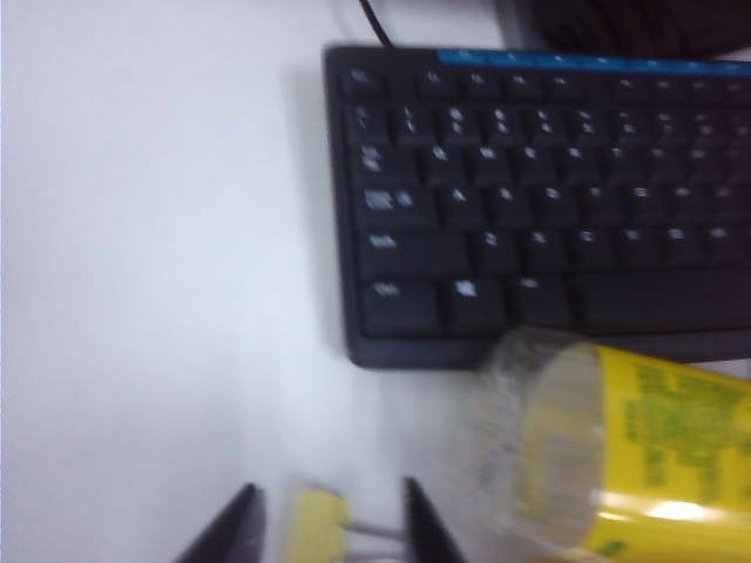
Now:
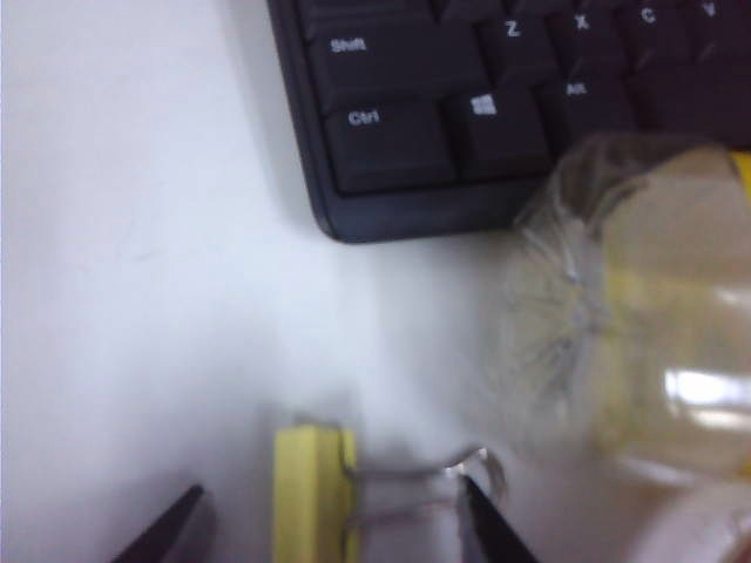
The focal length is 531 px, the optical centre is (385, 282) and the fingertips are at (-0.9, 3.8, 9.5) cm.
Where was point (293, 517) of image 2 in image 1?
[302, 550]
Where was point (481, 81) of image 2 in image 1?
[466, 269]
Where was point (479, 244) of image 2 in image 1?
[455, 378]
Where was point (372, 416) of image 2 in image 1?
[364, 491]
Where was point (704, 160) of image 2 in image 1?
[580, 351]
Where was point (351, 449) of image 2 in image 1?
[346, 511]
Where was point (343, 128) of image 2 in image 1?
[371, 293]
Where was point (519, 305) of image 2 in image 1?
[474, 425]
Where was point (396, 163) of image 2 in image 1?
[403, 320]
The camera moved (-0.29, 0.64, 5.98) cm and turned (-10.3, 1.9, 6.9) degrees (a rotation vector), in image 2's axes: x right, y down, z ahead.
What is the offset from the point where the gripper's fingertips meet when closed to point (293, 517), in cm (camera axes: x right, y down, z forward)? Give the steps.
In image 1: (302, 550)
Lens distortion: small
Corrected for the turn = (302, 550) rotated by (10.3, -1.9, -6.9) degrees = (316, 448)
Disparity in y = 448 - 517 = -69 px
Pixels from centre = 448 - 282 = 166 px
Depth = (focal length * move down - pixels from centre * move ahead) / disparity = (531 * 0.64 - 166 * 5.98) / (-69) = (339.84 - 992.68) / (-69) = -652.84 / (-69) = 9.5 cm
Right of the camera = (x - centre x) * depth / focal length = (293 - 385) * 9.5 / 531 = -1.6 cm
Down from the camera = (y - centre y) * depth / focal length = (517 - 282) * 9.5 / 531 = 4.2 cm
Offset = (right, down, depth) - fingertips = (-1.6, 4.2, 9.5) - (-0.9, 3.8, 9.5) = (-0.7, 0.4, 0.0) cm
Between the fingers? yes
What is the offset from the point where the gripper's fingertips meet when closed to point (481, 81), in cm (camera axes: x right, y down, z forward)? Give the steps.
In image 1: (466, 269)
Lens distortion: small
Corrected for the turn = (466, 269) rotated by (10.3, -1.9, -6.9) degrees = (442, 164)
Disparity in y = 164 - 81 = 83 px
Pixels from centre = 164 - 282 = -118 px
Depth = (focal length * move down - pixels from centre * move ahead) / disparity = (531 * 0.64 - (-118) * 5.98) / 83 = (339.84 - (-705.64)) / 83 = 1045.48 / 83 = 12.6 cm
Right of the camera = (x - centre x) * depth / focal length = (481 - 385) * 12.6 / 531 = 2.3 cm
Down from the camera = (y - centre y) * depth / focal length = (81 - 282) * 12.6 / 531 = -4.8 cm
Offset = (right, down, depth) - fingertips = (2.3, -4.8, 12.6) - (-0.9, 3.8, 9.5) = (3.2, -8.6, 3.1) cm
Between the fingers? no
